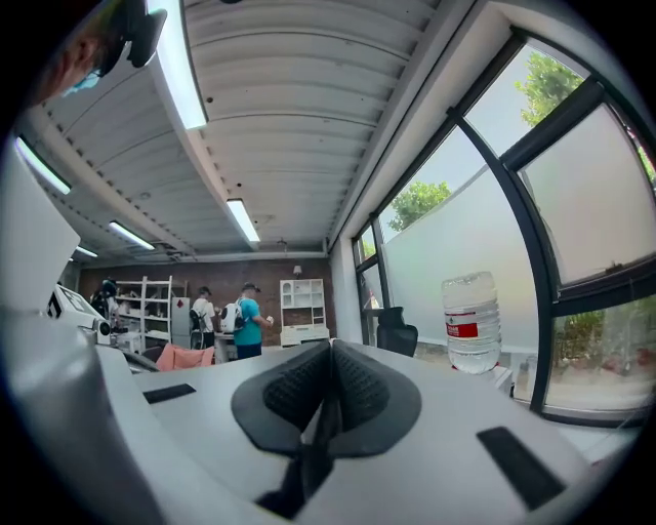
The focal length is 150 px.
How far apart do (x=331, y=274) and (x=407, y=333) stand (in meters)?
3.371

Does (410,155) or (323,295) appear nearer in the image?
(410,155)

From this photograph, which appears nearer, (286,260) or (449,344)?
(449,344)

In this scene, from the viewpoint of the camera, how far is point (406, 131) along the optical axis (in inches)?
45.22

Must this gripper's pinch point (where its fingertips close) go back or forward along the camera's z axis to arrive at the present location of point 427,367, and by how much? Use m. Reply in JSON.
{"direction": "back", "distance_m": 0.034}

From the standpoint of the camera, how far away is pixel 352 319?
10.722ft

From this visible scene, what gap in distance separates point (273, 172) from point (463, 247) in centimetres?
246.5

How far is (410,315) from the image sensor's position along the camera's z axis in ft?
6.037

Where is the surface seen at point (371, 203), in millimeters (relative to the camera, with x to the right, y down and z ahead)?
(696, -972, 2384)

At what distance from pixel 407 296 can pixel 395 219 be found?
1109mm

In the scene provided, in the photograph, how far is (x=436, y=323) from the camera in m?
1.416

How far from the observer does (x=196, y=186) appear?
1.868m

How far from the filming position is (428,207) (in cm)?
148.2

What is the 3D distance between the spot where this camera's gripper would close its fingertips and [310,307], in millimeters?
4248

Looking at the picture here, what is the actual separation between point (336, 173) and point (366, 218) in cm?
107.2

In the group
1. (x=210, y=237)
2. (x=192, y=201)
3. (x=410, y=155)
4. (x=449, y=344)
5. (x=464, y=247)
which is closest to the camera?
(x=449, y=344)

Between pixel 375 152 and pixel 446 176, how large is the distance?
2.739ft

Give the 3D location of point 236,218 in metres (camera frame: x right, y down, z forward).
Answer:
(-1.534, -0.733, 2.293)

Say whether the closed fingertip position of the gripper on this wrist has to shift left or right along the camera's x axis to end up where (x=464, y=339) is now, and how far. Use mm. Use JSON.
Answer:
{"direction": "right", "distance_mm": 579}

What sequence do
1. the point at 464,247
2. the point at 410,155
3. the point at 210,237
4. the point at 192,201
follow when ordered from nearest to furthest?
the point at 464,247 < the point at 410,155 < the point at 192,201 < the point at 210,237

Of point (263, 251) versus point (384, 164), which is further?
point (263, 251)

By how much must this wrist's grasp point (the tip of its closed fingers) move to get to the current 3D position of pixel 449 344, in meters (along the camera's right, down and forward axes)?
(0.585, 0.335, 0.474)

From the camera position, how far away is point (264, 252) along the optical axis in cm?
417.1

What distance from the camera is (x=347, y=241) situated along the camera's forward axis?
3629 millimetres

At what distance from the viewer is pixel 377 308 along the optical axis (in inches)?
109.11

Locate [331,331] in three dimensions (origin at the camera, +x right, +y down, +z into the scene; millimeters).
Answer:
(77, 1926, 4129)

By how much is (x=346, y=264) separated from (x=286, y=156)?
2.456 m
